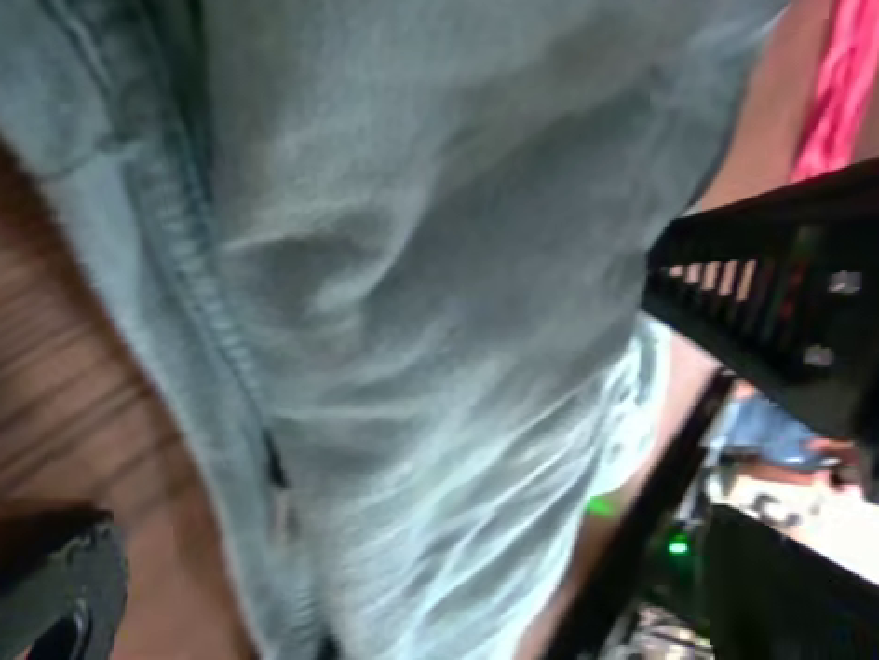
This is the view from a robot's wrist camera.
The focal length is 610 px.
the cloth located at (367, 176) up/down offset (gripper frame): Up: 53 millimetres.
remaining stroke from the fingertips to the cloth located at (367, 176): 18 millimetres.
